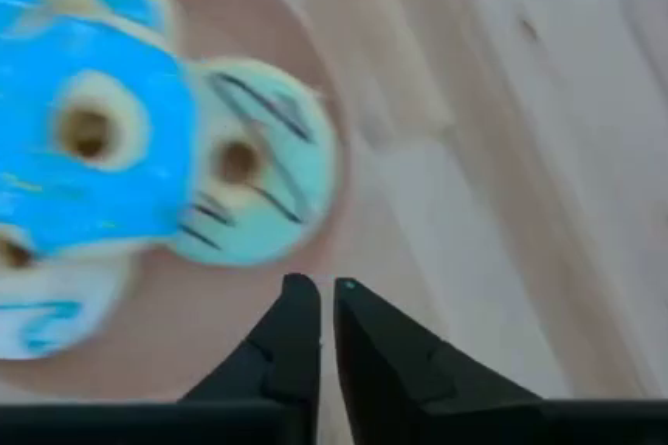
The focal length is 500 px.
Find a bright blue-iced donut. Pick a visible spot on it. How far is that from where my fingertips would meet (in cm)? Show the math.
Where the fingertips would meet: pixel (328, 294), depth ≈ 10.9 cm
Bright blue-iced donut: pixel (81, 118), depth ≈ 16.0 cm
Ahead = object depth - fingertip depth = 16.0 - 10.9 = 5.1 cm
Right of the fingertips ≈ -7.4 cm
Down from the fingertips ≈ -4.7 cm
Distance = sqrt(ahead^2 + right^2 + down^2) = sqrt(5.1^2 + (-7.4)^2 + (-4.7)^2) = 10.1 cm
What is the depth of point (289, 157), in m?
0.19
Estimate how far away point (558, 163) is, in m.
0.24
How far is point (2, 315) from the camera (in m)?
0.17
